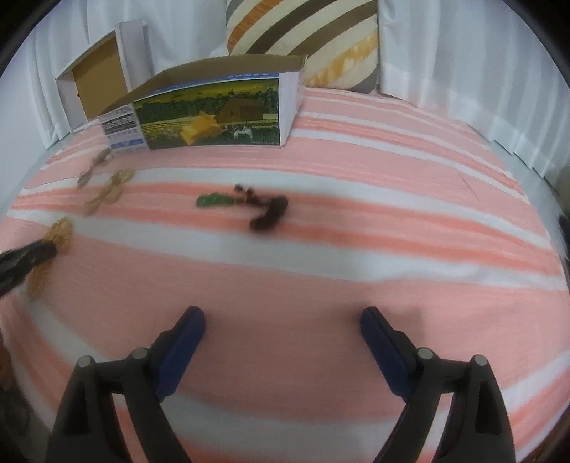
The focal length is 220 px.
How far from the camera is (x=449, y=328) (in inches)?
4.07

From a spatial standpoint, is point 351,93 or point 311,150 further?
point 351,93

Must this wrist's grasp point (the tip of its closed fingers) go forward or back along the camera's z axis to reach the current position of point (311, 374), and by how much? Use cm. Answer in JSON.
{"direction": "back", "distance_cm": 3.3}

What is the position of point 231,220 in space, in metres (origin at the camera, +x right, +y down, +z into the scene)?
(-0.038, -0.019, 0.160)

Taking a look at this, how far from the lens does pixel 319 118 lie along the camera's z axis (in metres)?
0.288

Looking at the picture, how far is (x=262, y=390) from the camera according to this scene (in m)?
0.092

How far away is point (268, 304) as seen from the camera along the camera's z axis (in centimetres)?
12.1

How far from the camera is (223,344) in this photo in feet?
0.350

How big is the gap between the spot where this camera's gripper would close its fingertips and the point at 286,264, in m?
0.026

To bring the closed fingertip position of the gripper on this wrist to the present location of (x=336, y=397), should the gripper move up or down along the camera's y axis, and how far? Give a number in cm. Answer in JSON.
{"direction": "down", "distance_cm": 4.0}

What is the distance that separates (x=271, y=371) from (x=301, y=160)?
0.189 m

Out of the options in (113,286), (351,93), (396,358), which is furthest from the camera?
(351,93)

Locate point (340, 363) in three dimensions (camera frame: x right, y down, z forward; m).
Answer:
(0.031, 0.062, 0.099)

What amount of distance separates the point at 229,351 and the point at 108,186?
24.5cm

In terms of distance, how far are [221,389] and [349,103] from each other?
473mm

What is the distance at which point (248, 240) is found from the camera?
5.86 inches

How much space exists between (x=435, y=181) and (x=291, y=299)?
214mm

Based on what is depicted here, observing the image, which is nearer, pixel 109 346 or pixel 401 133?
pixel 109 346

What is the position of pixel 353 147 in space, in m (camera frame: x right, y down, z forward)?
(0.085, -0.115, 0.229)

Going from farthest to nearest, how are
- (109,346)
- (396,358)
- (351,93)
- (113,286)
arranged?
1. (351,93)
2. (113,286)
3. (109,346)
4. (396,358)

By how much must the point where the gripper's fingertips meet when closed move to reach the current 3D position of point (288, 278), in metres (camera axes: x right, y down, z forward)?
(0.003, -0.017, 0.002)

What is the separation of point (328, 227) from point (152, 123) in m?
0.243

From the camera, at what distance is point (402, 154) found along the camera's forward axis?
0.750 ft

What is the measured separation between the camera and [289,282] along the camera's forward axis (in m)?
0.129

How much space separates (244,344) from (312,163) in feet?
0.573

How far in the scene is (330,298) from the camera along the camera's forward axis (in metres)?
0.123

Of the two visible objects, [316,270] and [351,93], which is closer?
[316,270]
